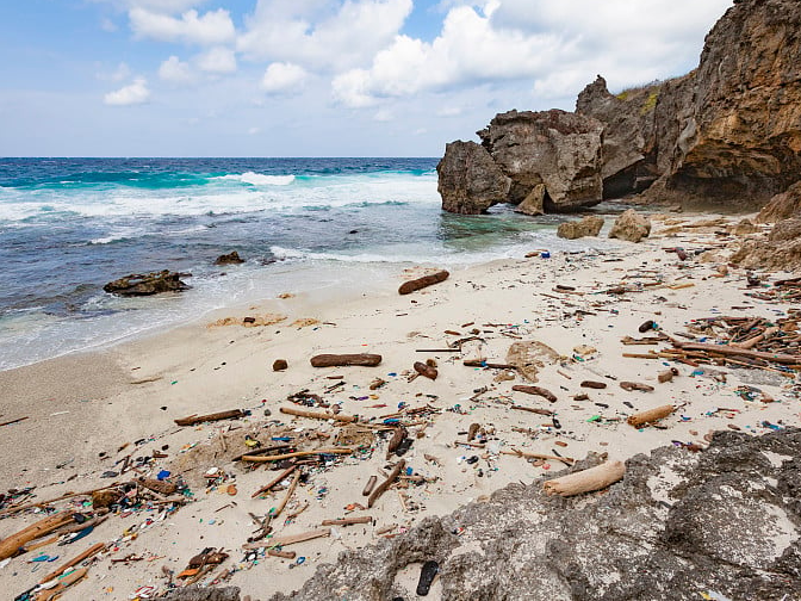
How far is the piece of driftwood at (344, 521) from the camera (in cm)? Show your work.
Endpoints: (321, 524), (372, 519)
True span: about 36.8 cm
Apparent span = sqrt((372 - 321)^2 + (524 - 519)^2) = 51 px
Focal length: about 420 px
Depth = focal length * true span / apparent span = 420 * 36.8 / 51 = 303.1 cm
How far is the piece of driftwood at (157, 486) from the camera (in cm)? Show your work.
Endpoints: (136, 483), (177, 489)
True span: about 35.7 cm
Apparent span = sqrt((177 - 136)^2 + (489 - 483)^2) = 41 px
Depth = focal length * true span / apparent span = 420 * 35.7 / 41 = 365.7 cm
